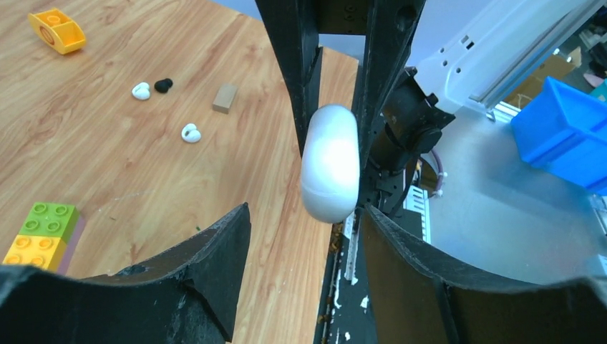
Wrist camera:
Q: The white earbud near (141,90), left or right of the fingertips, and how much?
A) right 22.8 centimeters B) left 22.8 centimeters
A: B)
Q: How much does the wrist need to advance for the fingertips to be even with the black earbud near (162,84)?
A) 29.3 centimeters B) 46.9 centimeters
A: A)
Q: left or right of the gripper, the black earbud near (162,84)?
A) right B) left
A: B)
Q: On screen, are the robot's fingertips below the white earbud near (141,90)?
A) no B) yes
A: B)
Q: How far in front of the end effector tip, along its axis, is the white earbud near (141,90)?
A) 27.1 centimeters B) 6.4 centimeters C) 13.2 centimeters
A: A)
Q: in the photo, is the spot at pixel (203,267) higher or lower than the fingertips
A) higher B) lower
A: B)
